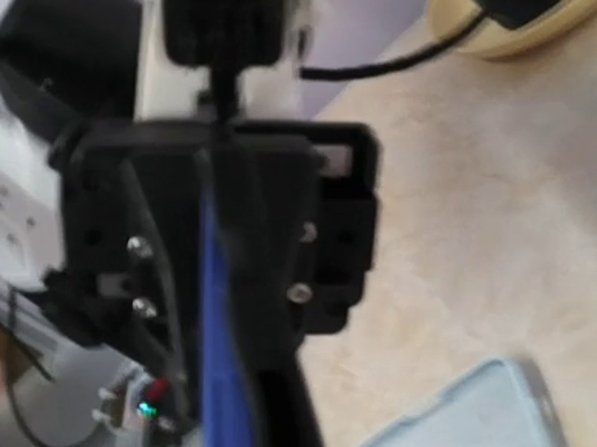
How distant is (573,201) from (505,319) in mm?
74

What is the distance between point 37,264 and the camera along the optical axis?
53.3 cm

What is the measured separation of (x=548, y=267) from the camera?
1.301 ft

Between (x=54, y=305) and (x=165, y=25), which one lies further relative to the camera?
(x=54, y=305)

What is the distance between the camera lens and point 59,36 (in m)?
0.291

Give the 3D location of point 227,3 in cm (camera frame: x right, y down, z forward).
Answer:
(-1.8, -5.8, 20.3)

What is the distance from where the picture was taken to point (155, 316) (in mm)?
231

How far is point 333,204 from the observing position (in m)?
0.246

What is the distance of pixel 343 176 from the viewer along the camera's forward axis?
25.3 cm

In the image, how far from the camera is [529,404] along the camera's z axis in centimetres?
34.7

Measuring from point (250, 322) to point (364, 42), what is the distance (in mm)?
632

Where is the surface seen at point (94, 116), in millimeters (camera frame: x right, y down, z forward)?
(-81, -43, 306)

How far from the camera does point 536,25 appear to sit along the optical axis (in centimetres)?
48.0

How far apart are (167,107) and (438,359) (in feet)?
0.712

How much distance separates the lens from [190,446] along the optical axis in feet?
1.817

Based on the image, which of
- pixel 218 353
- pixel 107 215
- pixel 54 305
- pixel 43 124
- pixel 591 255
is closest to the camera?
pixel 218 353

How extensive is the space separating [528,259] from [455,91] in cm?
19.5

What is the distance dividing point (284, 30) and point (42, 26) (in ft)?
0.404

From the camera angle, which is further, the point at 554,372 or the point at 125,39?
the point at 554,372

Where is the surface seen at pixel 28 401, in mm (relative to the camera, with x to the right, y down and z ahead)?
(-319, 210, 883)

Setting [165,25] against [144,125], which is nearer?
[165,25]

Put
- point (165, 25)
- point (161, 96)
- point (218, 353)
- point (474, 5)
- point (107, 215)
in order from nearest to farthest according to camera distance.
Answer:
point (218, 353)
point (165, 25)
point (107, 215)
point (161, 96)
point (474, 5)

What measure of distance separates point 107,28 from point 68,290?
29.5cm
